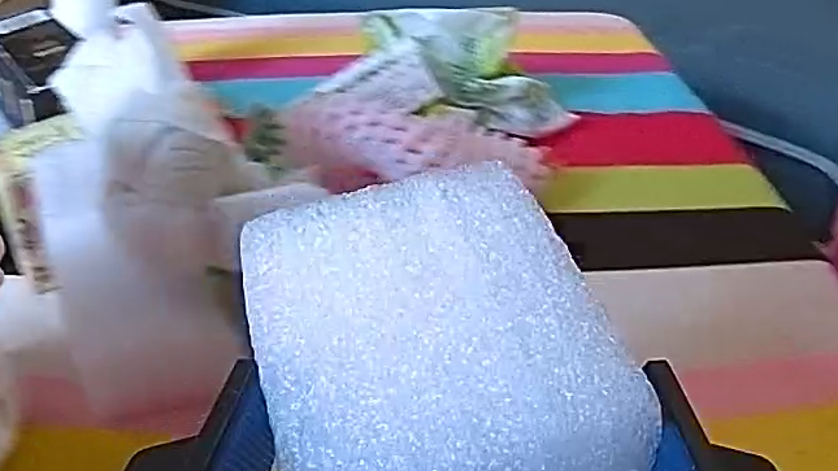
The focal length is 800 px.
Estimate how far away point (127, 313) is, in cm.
22.4
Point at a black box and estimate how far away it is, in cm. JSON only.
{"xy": [18, 51], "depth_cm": 32.3}
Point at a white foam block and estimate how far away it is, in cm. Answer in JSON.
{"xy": [457, 408], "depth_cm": 10.6}
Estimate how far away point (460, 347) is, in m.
0.11
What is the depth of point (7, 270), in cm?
30.0
